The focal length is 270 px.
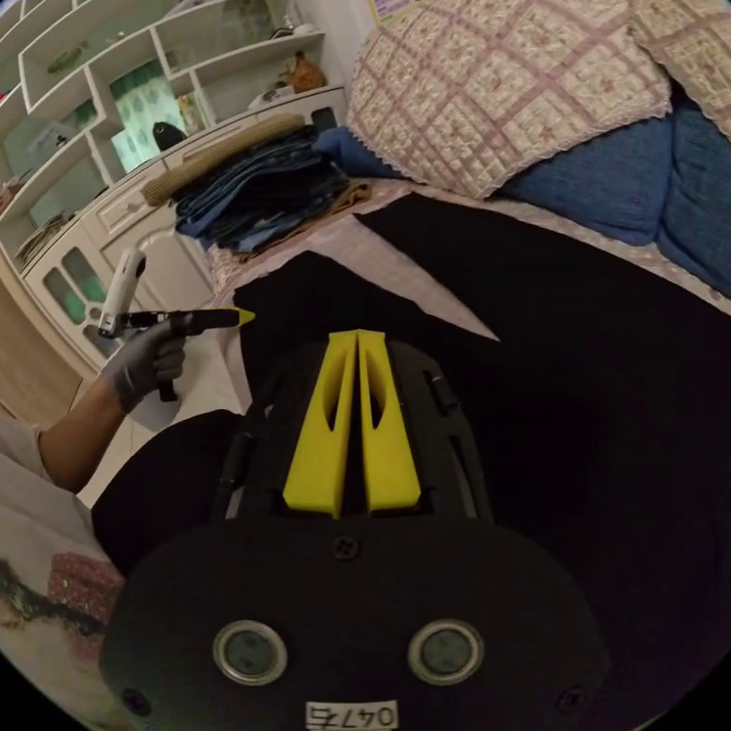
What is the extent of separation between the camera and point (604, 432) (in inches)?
9.34

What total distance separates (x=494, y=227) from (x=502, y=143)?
0.24 metres

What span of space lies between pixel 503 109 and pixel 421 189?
38.2cm

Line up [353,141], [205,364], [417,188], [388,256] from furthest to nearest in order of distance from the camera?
[205,364] → [353,141] → [417,188] → [388,256]

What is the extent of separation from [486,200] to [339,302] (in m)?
0.53

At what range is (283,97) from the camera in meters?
1.13

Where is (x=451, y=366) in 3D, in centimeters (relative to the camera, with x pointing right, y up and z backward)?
(11.5, -0.2, -35.9)

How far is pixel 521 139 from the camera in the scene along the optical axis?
44.0 centimetres

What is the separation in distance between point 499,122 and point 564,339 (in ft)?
1.89

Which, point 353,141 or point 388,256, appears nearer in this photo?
point 388,256

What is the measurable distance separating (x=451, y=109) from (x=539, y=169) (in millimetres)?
328

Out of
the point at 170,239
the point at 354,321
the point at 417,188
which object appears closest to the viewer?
the point at 354,321

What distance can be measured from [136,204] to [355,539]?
202.1 cm

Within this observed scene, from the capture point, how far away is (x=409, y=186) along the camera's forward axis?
2.660 feet

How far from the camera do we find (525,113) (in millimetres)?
396

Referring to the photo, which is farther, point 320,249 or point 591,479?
point 320,249

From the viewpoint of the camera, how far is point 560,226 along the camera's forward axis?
491mm

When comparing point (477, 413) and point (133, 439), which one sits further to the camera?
point (133, 439)

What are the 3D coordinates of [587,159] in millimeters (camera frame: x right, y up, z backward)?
(481, 423, -360)

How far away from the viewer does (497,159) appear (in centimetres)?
52.0

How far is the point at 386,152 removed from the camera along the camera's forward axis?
81.7 cm

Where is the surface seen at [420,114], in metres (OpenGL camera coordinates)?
(0.174, 0.787, -0.628)

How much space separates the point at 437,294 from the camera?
458 mm
